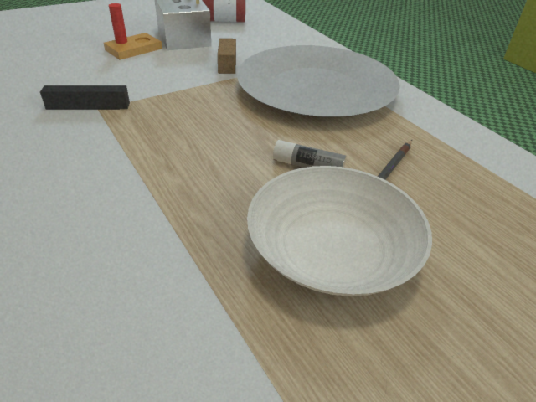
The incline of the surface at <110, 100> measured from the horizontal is 90°.
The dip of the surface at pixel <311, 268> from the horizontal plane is 1°.
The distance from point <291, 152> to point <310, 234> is 101 mm.
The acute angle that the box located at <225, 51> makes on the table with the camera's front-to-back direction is 4°.
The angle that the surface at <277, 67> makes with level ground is 21°.
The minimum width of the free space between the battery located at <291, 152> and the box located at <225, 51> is 198 mm.
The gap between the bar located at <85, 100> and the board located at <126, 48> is 128 mm.
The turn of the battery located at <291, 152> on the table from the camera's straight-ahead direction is 72°.
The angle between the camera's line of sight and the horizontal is 41°.
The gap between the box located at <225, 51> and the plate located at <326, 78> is 12 mm.
